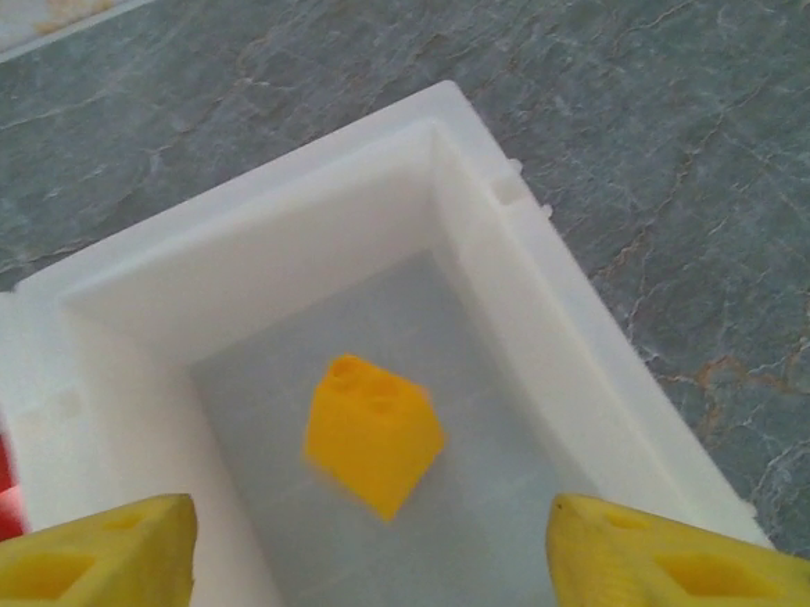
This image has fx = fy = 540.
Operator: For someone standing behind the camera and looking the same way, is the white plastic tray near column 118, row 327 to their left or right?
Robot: left
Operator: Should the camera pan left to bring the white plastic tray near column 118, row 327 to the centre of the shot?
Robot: yes
